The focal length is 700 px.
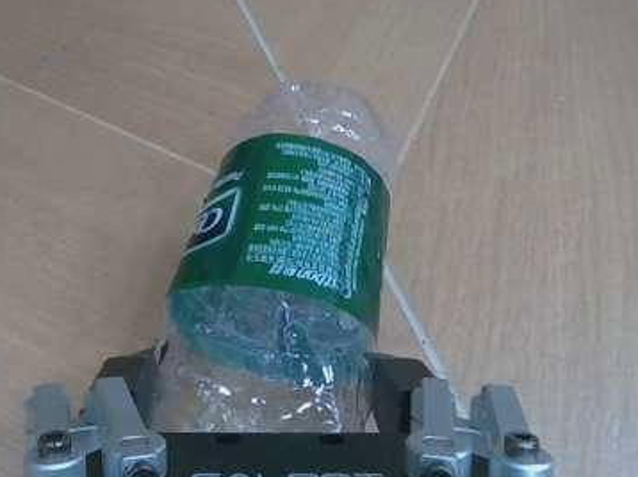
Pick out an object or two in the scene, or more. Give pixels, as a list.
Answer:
- green label (282, 248)

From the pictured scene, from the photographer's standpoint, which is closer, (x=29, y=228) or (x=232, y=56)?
(x=29, y=228)

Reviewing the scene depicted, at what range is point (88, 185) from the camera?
0.246 meters

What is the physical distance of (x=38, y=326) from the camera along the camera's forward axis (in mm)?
211

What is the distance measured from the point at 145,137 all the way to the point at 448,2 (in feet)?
0.583

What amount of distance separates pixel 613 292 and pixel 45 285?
0.201 meters

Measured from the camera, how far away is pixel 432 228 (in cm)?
26.7

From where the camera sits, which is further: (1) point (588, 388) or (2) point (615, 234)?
(2) point (615, 234)

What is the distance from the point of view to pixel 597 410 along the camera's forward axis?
9.37 inches

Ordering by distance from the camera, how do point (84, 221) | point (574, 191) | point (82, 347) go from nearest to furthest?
1. point (82, 347)
2. point (84, 221)
3. point (574, 191)

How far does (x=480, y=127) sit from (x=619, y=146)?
61 mm

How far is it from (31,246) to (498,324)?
0.162 m

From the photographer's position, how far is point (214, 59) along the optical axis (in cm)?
29.8

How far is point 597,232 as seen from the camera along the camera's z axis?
28.3cm

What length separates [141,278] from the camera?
22.9 cm

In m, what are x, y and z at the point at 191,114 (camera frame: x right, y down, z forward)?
(-0.052, -0.050, 0.276)

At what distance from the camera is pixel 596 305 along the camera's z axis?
0.262m

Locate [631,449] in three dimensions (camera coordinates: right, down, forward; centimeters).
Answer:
(9.7, 6.6, 23.5)
